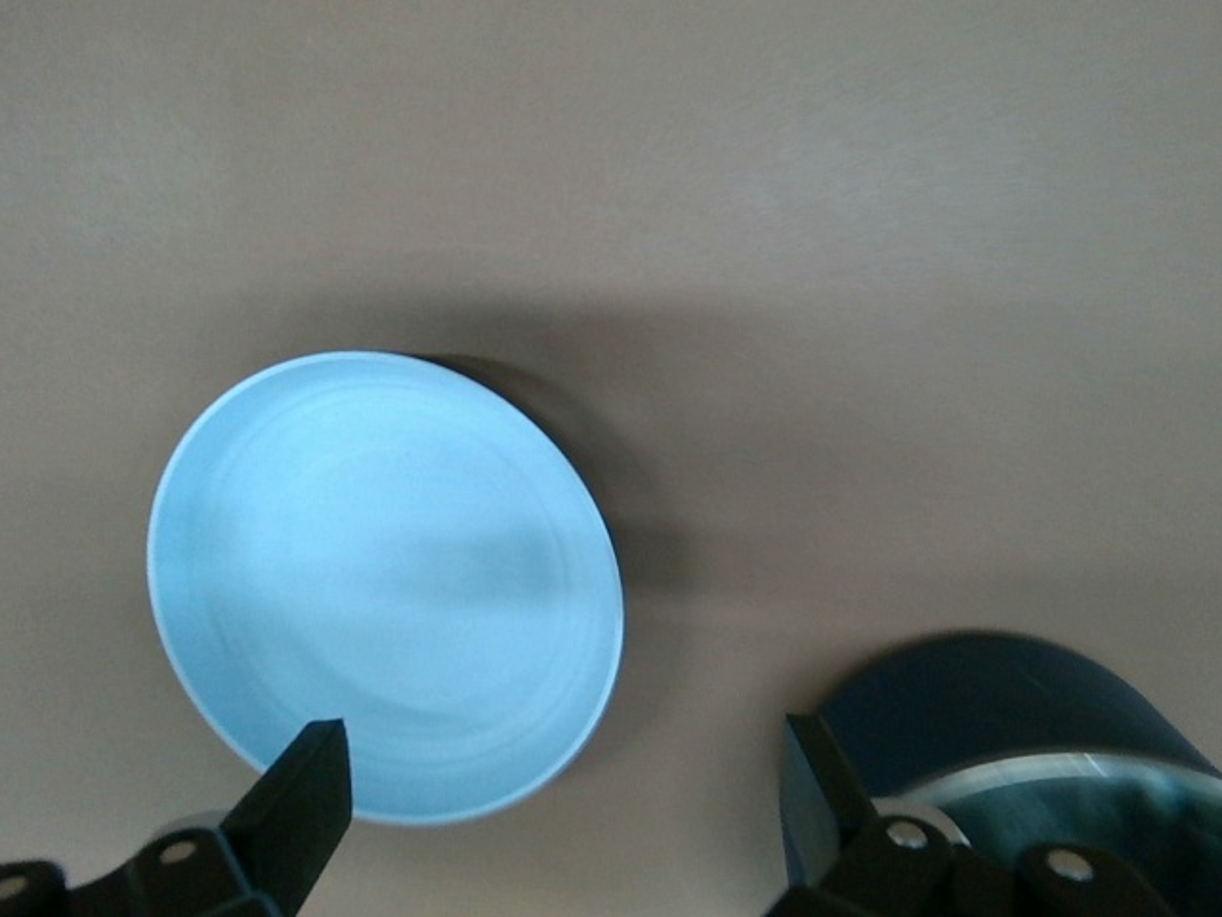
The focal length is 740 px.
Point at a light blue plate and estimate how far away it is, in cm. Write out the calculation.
Pixel: (379, 554)
Endpoints: (163, 479), (610, 690)
Span in the image = sqrt((610 - 163)^2 + (690 - 479)^2) = 494 px
Actual span ≈ 19.8 cm
Distance from the camera = focal length * actual span / span in the image = 740 * 19.8 / 494 = 29.7 cm
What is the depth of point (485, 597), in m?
0.314
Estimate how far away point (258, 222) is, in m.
0.289
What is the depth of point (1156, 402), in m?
0.261
